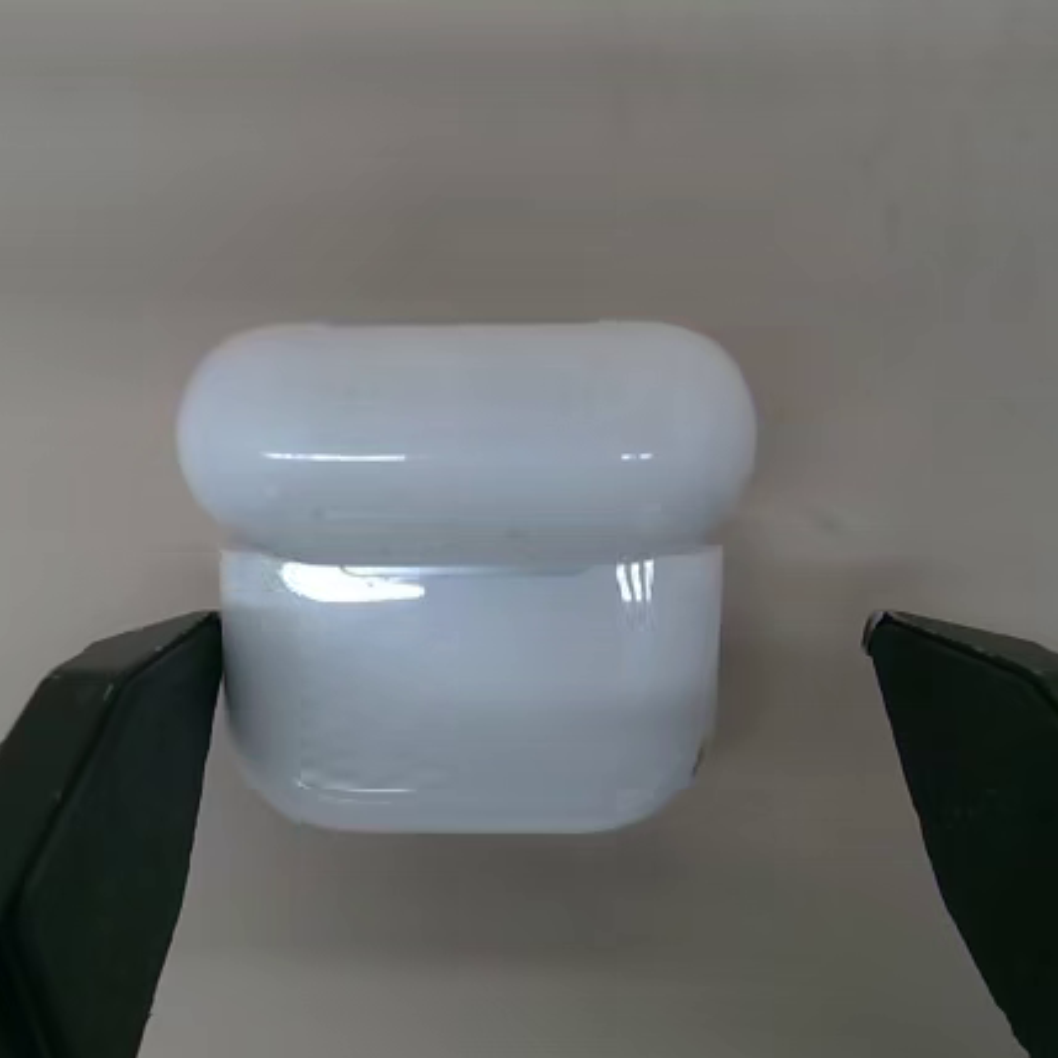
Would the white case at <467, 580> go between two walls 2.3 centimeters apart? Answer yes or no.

No

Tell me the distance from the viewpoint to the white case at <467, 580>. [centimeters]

8.8

